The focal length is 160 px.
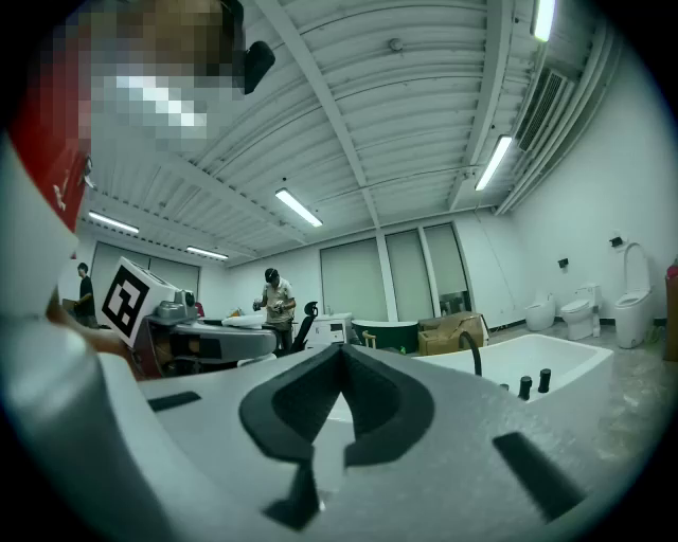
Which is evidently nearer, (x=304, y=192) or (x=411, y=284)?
(x=304, y=192)

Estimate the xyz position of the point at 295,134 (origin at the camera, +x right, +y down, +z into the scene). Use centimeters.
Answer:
(-51.9, -153.5, 150.7)

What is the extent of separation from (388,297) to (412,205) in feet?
6.886

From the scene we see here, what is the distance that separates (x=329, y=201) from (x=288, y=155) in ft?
4.069

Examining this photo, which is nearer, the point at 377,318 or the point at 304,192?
the point at 304,192

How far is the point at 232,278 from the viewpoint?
530.5 centimetres

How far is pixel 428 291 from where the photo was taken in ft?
10.503

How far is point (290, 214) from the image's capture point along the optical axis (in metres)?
3.178

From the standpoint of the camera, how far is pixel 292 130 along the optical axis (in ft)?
4.747

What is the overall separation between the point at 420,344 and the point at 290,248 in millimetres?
3834

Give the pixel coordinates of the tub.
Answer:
(551, 359)

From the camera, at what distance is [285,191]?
203.8 cm

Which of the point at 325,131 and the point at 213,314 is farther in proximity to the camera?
the point at 213,314

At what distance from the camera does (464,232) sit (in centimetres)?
300.4

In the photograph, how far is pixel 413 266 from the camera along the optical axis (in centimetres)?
342.3

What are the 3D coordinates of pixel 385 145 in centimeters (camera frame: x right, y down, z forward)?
(58.9, -159.0, 175.3)

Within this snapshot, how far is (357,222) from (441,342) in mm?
3033

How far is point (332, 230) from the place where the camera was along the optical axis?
402.0 centimetres
